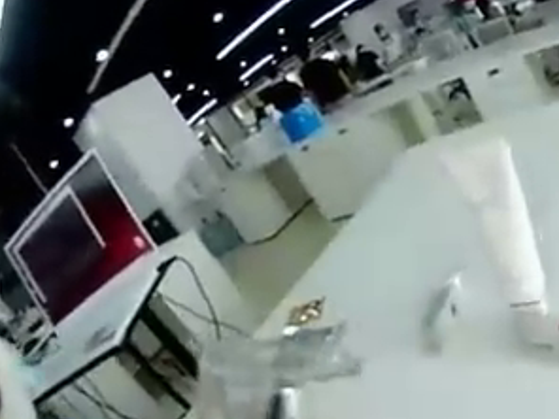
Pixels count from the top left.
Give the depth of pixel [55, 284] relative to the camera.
0.73 metres.
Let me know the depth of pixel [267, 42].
5.49 metres.
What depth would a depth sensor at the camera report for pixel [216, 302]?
2.13 metres.
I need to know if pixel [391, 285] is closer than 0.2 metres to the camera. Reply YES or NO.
NO.
